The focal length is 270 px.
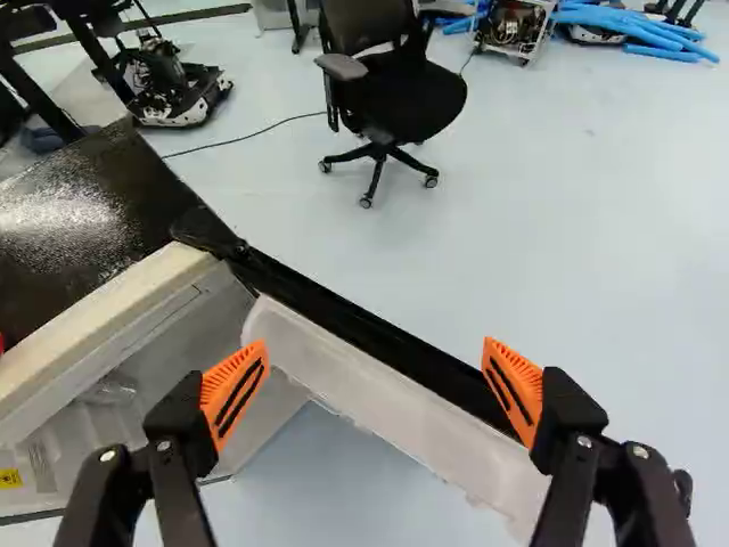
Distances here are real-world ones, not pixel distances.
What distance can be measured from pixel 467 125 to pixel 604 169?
810 mm

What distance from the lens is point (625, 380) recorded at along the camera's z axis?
949 mm

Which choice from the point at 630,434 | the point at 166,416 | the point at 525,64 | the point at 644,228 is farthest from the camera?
the point at 525,64

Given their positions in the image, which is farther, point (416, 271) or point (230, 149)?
point (230, 149)

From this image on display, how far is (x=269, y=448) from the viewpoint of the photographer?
0.90 metres

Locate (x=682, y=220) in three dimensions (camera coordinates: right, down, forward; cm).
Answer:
(149.2, -31.8, 128.1)

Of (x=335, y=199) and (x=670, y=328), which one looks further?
(x=335, y=199)

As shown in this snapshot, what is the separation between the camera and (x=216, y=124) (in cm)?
186.9

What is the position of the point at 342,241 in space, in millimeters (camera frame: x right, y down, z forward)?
(-164, -217, 1324)

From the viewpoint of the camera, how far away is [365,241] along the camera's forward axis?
131.5 cm

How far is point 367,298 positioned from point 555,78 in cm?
226.5

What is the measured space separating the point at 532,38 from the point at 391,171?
1.73 metres

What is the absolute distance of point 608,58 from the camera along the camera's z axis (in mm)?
2119

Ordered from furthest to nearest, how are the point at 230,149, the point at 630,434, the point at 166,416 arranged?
the point at 230,149 > the point at 630,434 > the point at 166,416

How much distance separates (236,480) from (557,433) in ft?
3.51

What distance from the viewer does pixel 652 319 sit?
105.0 centimetres

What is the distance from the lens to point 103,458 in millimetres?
97

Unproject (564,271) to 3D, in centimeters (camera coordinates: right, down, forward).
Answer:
(81.6, -6.0, 117.4)

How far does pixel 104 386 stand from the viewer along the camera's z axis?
533 millimetres

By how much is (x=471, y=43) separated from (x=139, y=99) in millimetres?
2620

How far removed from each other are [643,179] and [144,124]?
313.3 centimetres

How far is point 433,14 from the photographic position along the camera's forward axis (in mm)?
1111
